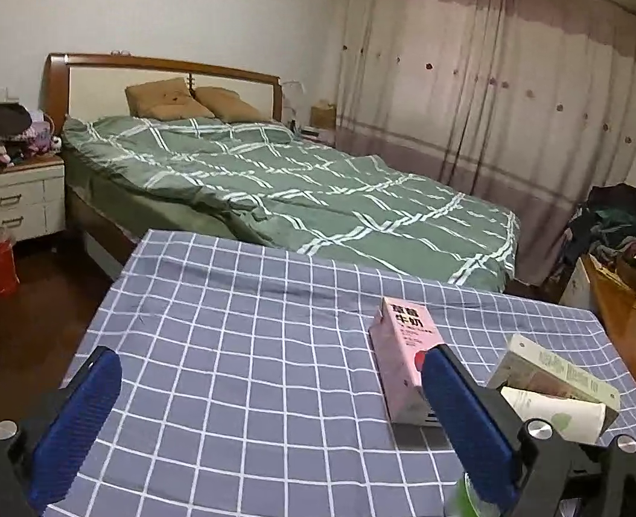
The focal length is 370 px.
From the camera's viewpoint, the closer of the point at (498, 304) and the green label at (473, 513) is the green label at (473, 513).
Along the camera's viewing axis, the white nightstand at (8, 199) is 1.221 m out.
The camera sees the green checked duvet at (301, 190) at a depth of 1.360 m.
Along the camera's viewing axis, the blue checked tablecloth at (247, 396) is 0.249 m out.
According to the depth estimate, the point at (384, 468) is 0.216 m from the camera.
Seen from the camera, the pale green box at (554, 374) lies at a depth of 0.229 m.
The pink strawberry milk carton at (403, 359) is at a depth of 0.267 m.
